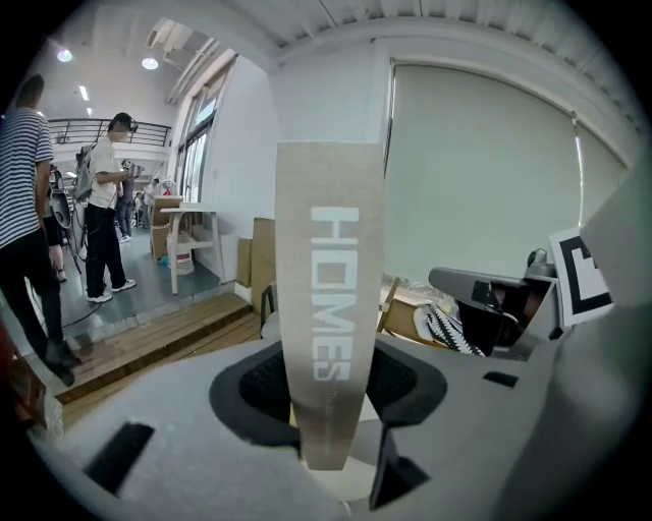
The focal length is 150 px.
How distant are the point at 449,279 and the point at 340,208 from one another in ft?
0.513

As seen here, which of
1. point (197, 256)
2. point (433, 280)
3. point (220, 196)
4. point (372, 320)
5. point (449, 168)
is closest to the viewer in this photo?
point (372, 320)

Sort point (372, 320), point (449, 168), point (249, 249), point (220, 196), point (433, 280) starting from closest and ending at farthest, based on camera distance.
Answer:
point (372, 320), point (433, 280), point (449, 168), point (249, 249), point (220, 196)

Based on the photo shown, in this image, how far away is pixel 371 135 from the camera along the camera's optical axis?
76.0cm

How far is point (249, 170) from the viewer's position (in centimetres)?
128.3

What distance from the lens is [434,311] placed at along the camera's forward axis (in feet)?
2.090

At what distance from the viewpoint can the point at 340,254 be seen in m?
0.058

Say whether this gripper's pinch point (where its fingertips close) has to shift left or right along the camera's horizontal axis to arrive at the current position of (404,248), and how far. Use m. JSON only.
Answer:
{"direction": "right", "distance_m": 0.545}

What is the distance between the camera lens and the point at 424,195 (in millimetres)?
880

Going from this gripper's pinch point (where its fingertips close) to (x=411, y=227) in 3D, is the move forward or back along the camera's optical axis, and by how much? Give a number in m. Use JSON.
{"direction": "forward", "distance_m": 0.850}

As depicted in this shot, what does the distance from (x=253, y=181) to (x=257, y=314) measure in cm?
129.4

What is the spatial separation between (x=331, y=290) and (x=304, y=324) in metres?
0.020

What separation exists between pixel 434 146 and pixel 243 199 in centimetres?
167.4

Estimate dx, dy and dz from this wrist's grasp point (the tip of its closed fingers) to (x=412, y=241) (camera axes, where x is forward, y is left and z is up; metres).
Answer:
(0.864, -0.585, 0.186)

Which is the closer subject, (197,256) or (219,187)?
(219,187)

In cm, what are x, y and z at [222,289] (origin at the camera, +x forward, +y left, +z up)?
(141.7, 107.4, -29.9)

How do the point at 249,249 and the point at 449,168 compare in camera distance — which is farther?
the point at 249,249

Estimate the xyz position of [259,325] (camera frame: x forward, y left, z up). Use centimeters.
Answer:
(128.4, 60.7, -59.0)

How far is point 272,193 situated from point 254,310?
114.0cm

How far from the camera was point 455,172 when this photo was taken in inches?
29.47

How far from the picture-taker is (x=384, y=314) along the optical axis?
65.8 centimetres

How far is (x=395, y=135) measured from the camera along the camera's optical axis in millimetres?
867

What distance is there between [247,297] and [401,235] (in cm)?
150.8

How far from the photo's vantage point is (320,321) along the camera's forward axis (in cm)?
6.3

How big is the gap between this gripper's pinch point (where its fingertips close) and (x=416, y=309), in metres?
0.868

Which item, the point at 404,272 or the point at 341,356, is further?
the point at 404,272

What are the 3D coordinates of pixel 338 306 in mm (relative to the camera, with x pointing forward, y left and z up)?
(61, -5, -19)
